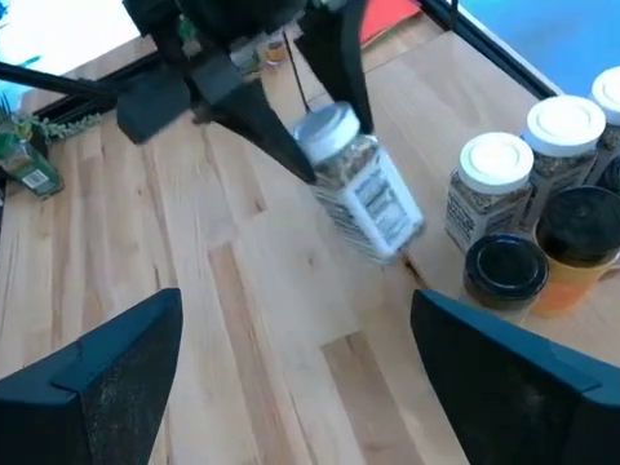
Input: Planning a pinch grasp: is the silver-lidded spice jar at (359, 189) narrower than the 27 mm finger gap?
Output: nope
Input: how long the silver-lidded spice jar at (359, 189) in real life
Use mm.
Output: The real-world length of the silver-lidded spice jar at (359, 189) comes to approximately 110 mm.
